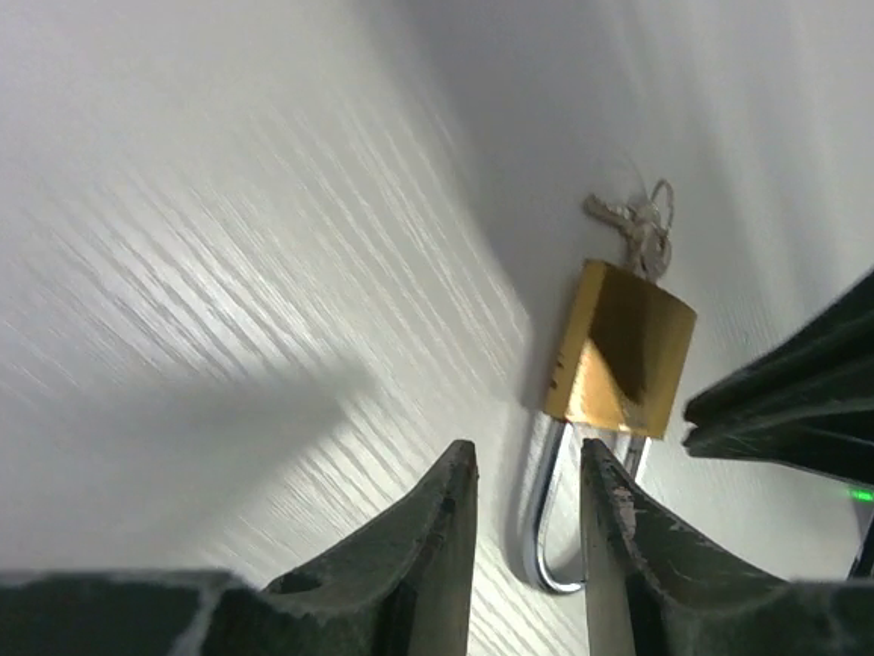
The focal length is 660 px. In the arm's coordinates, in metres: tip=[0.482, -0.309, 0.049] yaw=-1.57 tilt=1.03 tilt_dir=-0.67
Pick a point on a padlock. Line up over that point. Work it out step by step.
Padlock: at (626, 340)
Going straight down, the gripper lands at: (429, 421)
Error right in the image ≈ 0.069 m
Error up in the image ≈ 0.017 m
Image right, in the arm's axes = (cos(yaw), sin(yaw)) = (cos(-1.57), sin(-1.57)) = (0.001, -1.000)
Image up, in the arm's axes = (-sin(yaw), cos(yaw)) = (1.000, 0.001)
Move = error right × image right + error up × image up = 0.069 × (0.001, -1.000) + 0.017 × (1.000, 0.001) = (0.017, -0.069) m
New position = tip + move = (0.482, -0.309) + (0.017, -0.069) = (0.499, -0.378) m
Distance to move = √(0.017² + (-0.069)²) = 0.071 m
Lined up before moving (within 0.02 m)? 0.071 ≥ 0.02, so no
